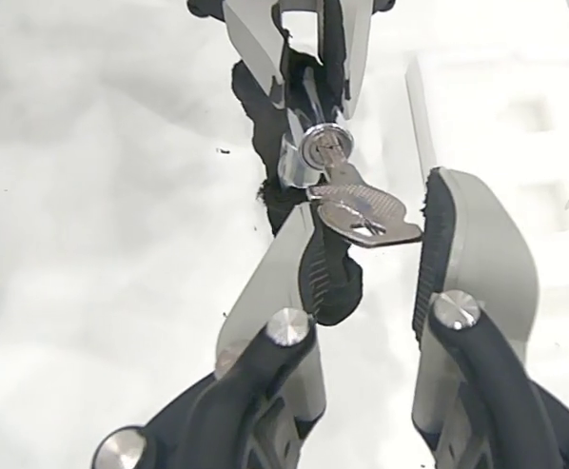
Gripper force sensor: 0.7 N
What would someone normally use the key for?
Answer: Opening or closing a lock
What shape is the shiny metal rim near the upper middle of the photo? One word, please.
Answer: Round
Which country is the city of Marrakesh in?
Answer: Morocco
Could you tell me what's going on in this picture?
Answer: A metal key sits in a small silver lock, which is near a second gripper at the top of the view. Two grey fingers with dark ridged pads reach in from the bottom, on either side of the key's head. There is some rough black material around the lock, and the surface behind is white.
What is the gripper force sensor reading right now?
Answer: The gripper force sensor reads 0.7 N.
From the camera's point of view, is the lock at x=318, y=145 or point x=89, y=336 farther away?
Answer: point x=89, y=336
